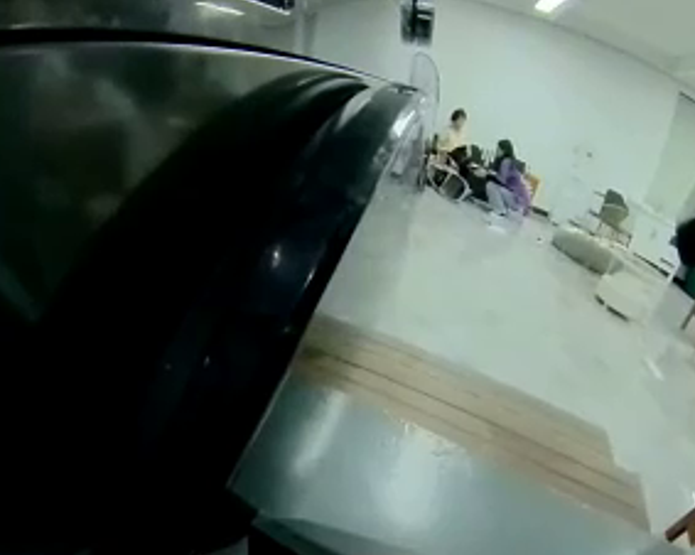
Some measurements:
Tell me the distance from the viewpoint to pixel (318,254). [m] 0.094 meters
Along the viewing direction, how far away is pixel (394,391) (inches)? 49.8 inches
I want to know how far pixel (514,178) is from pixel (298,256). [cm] 529.9 centimeters
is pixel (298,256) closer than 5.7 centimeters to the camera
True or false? false
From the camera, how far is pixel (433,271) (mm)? 2611 millimeters
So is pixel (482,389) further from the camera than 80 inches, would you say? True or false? false
